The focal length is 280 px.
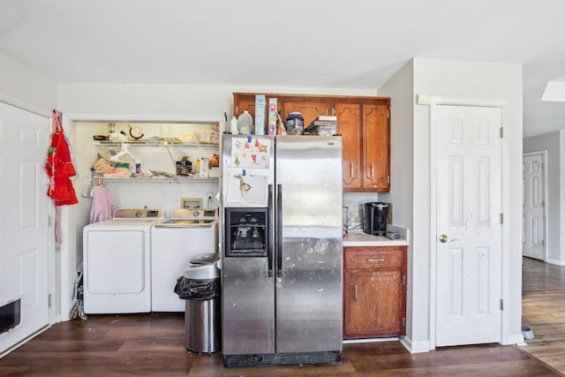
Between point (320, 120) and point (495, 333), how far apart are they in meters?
2.44

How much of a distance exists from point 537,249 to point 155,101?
7.12m

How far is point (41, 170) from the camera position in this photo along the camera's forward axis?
2.70 m

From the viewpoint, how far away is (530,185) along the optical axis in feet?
18.2

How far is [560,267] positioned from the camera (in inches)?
192

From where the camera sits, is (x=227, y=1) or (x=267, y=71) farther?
(x=267, y=71)

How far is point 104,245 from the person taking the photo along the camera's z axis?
2979 millimetres

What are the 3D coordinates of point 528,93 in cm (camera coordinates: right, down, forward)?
(280, -109, 316)

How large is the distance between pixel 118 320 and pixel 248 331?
1.66 metres

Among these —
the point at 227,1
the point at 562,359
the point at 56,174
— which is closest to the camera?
the point at 227,1

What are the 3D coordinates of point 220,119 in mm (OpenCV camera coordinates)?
(-667, -738, 2971)

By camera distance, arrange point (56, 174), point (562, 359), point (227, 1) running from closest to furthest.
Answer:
1. point (227, 1)
2. point (562, 359)
3. point (56, 174)

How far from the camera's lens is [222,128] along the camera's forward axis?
2.98 m

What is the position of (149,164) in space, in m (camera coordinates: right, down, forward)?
(-1.81, -0.32, 3.77)

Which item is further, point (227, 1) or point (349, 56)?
point (349, 56)

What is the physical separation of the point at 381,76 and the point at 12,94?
3345mm

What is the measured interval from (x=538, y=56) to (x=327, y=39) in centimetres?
183

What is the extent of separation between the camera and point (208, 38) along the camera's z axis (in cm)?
206

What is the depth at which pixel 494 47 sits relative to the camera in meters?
2.20

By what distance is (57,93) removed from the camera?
2.90 meters

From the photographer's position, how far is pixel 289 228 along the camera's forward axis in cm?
222

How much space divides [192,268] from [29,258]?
1.58 metres

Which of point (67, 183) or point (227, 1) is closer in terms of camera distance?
point (227, 1)
